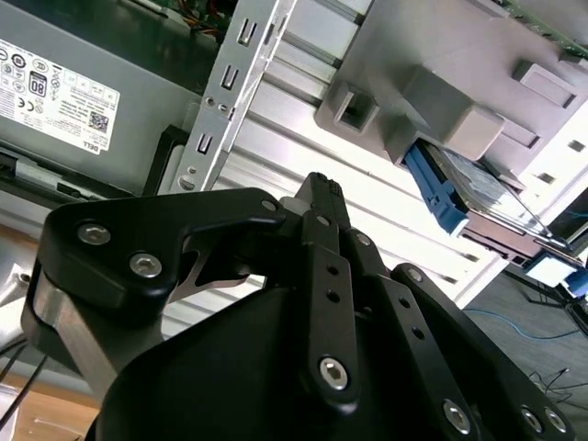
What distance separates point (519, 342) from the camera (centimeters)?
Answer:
168.5 centimetres.
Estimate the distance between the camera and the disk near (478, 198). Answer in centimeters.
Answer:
25.0 centimetres.
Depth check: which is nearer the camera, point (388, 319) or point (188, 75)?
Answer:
Point (388, 319).
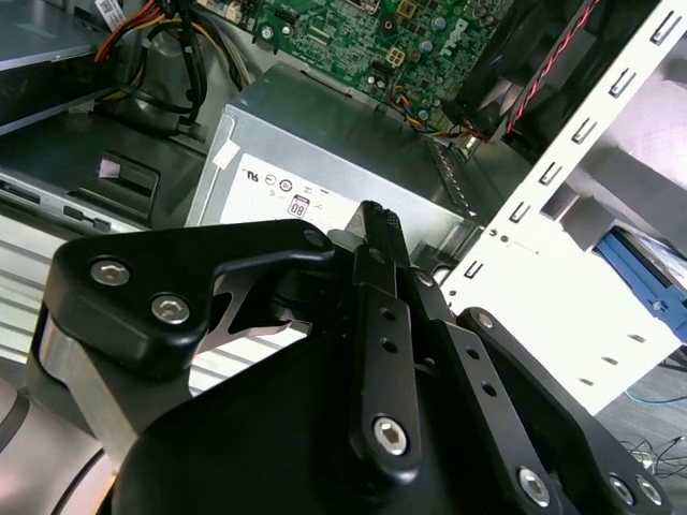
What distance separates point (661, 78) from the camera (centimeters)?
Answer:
32.1 centimetres.
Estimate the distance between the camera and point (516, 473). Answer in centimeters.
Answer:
6.5 centimetres.
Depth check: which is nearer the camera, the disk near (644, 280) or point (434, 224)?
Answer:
Point (434, 224).
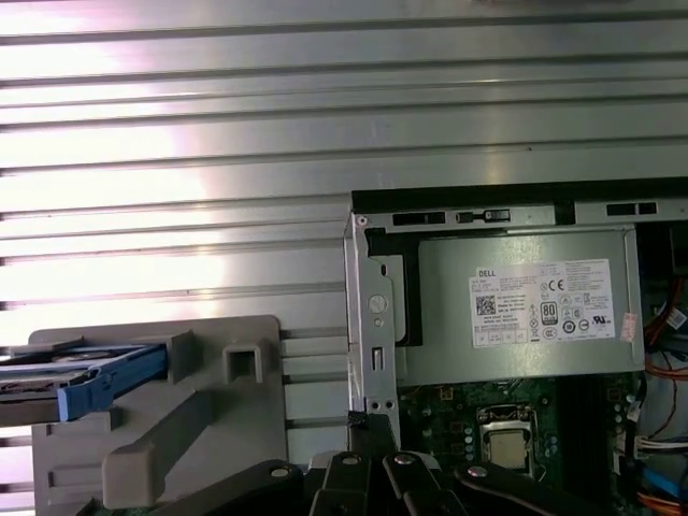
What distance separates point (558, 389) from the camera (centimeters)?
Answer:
36.4 centimetres.
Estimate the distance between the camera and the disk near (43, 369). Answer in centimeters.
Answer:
25.4 centimetres.
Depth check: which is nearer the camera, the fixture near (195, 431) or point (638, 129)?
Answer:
The fixture near (195, 431).
